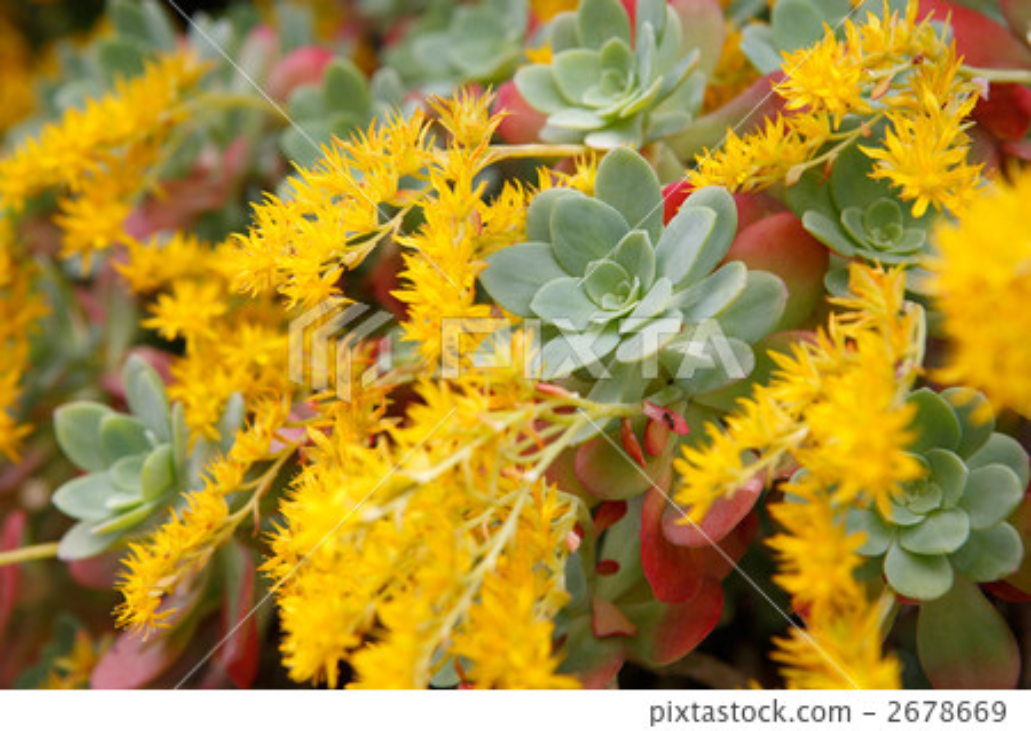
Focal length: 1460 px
- the red-tinged leaf @ (239, 617) z-depth: 25.1cm
- camera range to the succulent rosette @ (635, 285): 22.8cm
- camera depth of the thick waxy leaf @ (965, 642): 22.4cm
- the yellow flower cluster @ (832, 470)/the yellow flower @ (189, 310) closer to camera: the yellow flower cluster
- viewer distance to point (294, 21): 34.4cm
- direct distance the yellow flower cluster @ (832, 470)–the succulent rosette @ (635, 285): 4.7cm
- range the red-tinged leaf @ (239, 617) to the yellow flower @ (189, 310): 5.9cm
- point (294, 21) distance from the thick waxy leaf @ (965, 642): 21.1cm
